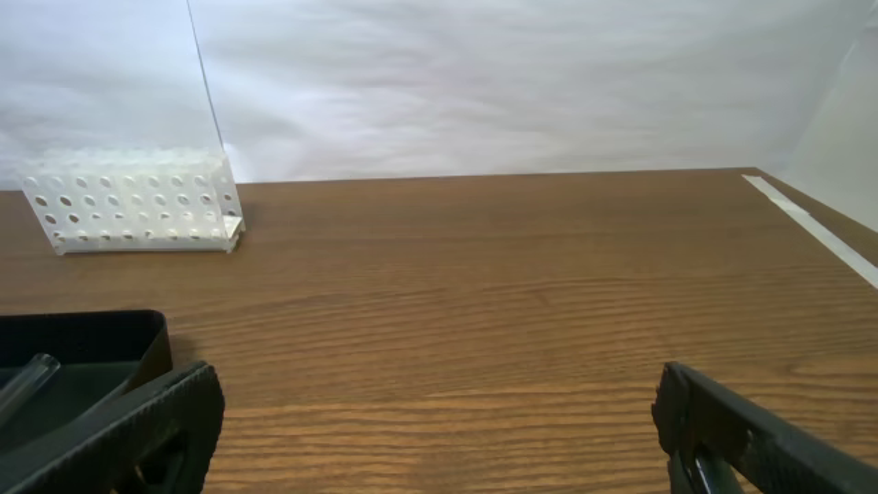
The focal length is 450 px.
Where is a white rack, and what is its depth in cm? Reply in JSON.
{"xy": [135, 199], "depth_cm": 42.4}
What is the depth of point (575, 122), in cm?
61.3
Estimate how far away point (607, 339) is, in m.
0.361
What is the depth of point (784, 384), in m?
0.322
